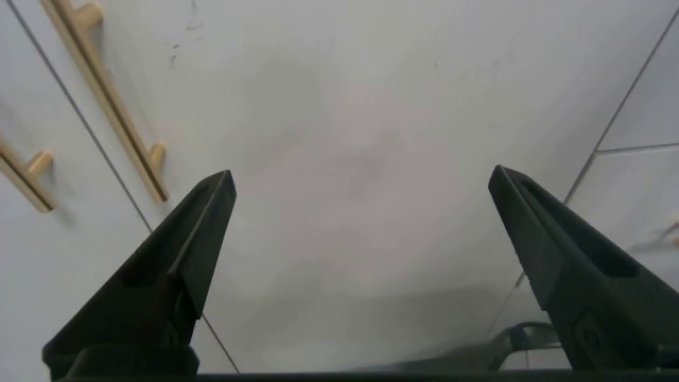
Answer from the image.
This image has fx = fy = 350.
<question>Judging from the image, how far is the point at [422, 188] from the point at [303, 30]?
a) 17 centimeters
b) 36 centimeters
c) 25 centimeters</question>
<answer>a</answer>
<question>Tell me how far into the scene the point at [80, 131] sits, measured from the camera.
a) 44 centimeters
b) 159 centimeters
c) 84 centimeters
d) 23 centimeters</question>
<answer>d</answer>
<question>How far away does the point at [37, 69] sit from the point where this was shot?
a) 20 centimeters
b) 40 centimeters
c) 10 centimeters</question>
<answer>a</answer>
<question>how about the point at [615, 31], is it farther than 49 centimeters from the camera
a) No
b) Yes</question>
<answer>a</answer>
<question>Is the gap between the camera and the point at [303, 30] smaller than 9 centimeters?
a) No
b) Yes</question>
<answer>a</answer>
